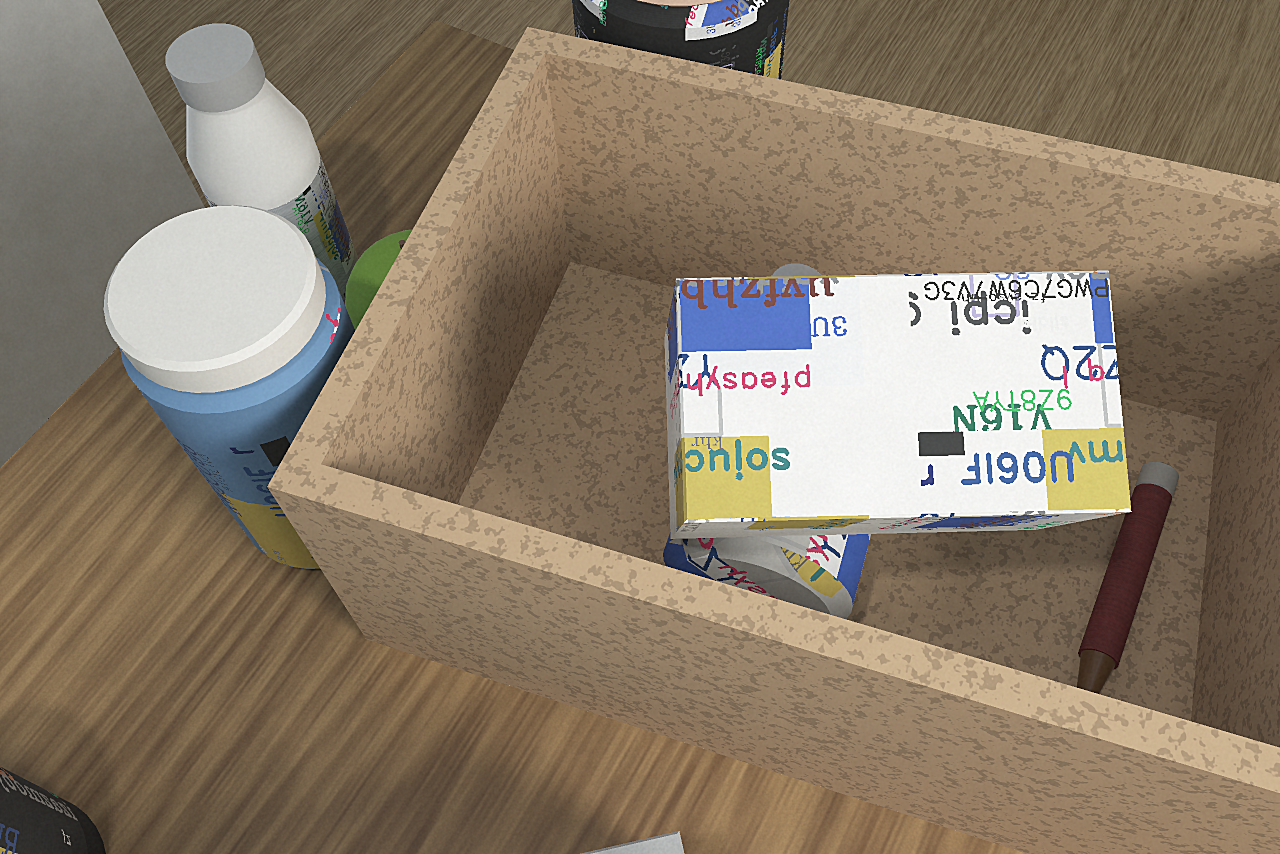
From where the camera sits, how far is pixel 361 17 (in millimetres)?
1779

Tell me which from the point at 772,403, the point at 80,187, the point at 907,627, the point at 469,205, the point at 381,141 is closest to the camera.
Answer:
the point at 772,403

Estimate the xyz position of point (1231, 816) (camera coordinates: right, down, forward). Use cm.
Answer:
(15.1, 10.0, 29.0)

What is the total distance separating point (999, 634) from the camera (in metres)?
0.412

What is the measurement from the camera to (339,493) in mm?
316

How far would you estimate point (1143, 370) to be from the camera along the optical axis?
0.445m

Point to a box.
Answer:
[892, 404]

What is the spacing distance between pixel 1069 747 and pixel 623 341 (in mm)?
257

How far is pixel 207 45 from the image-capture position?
1.280 feet

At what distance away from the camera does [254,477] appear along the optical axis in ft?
1.206

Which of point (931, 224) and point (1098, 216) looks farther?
point (931, 224)

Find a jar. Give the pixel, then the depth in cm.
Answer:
(231, 350), 32.1 cm

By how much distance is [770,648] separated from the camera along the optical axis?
0.973 feet

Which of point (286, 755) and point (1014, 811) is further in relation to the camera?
point (286, 755)

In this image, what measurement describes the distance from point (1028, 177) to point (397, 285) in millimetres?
213

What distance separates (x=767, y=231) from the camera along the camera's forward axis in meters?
0.448

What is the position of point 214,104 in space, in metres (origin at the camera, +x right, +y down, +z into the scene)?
(-0.146, -0.111, 0.389)

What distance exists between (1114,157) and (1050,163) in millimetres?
21

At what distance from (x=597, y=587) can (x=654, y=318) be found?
0.690 feet
